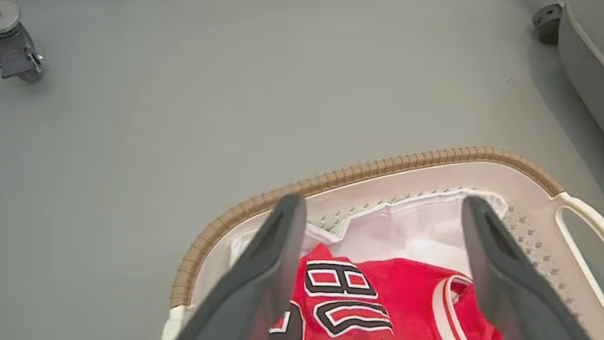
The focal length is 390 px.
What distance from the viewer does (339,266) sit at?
0.274 meters

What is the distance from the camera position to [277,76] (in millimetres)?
519

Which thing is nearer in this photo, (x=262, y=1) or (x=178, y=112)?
(x=178, y=112)

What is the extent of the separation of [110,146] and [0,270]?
0.503 ft

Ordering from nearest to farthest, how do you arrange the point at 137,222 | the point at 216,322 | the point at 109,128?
the point at 216,322
the point at 137,222
the point at 109,128

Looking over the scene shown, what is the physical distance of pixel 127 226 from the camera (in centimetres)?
41.9

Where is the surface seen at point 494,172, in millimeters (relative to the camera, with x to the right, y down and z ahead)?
(158, 1, 301)

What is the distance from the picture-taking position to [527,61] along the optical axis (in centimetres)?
55.4

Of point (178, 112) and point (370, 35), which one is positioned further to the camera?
point (370, 35)

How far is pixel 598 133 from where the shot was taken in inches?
19.38

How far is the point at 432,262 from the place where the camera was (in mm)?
351

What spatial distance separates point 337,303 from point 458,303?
10.9 centimetres

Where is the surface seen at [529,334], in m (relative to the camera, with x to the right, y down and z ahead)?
(0.040, 0.029, 0.062)

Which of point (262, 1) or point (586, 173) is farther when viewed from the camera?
point (262, 1)

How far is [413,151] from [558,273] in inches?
8.91

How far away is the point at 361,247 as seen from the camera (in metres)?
0.338

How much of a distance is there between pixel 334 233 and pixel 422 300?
9.2 centimetres

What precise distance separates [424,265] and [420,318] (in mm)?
51

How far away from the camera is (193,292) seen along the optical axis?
243 millimetres

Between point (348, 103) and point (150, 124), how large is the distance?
0.759 feet

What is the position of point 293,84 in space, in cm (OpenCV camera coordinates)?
(-0.9, -11.0, 51.3)

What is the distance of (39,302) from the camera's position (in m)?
0.384

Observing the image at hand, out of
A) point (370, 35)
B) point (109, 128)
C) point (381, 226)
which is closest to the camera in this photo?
point (381, 226)
